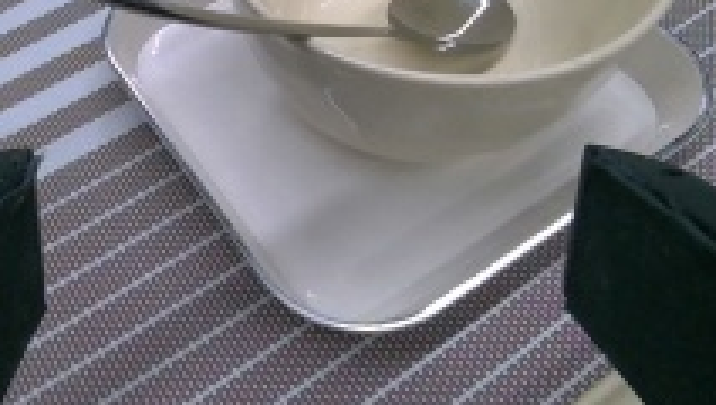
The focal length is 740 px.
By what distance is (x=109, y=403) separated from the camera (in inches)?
7.36

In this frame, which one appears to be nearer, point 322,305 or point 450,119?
point 450,119

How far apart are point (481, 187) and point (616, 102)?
55 mm

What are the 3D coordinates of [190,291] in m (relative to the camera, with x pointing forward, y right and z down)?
(0.205, -0.048, 0.025)

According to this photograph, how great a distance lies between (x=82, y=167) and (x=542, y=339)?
5.66 inches

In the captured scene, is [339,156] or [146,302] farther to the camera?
[339,156]

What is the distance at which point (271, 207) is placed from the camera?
0.718 ft

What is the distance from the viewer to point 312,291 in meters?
0.206

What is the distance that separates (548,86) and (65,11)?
7.17 inches

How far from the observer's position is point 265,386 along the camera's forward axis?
0.634ft

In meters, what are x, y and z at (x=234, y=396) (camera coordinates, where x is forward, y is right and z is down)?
(0.191, -0.032, 0.050)

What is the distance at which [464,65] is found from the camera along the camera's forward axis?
0.243m

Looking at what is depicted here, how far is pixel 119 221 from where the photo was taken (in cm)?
21.5

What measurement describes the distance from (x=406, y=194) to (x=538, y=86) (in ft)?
0.210

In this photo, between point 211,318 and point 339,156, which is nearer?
point 211,318

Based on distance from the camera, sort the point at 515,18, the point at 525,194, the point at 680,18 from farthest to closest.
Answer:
the point at 680,18
the point at 515,18
the point at 525,194

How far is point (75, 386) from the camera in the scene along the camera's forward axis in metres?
0.189

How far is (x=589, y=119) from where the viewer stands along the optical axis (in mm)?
243

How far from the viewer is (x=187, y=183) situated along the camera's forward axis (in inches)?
8.84

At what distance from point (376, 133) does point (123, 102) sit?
95mm

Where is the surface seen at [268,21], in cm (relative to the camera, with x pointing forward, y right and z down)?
(16.7, -2.1, -4.2)

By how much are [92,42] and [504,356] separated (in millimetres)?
173

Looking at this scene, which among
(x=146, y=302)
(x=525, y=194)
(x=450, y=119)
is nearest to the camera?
(x=450, y=119)
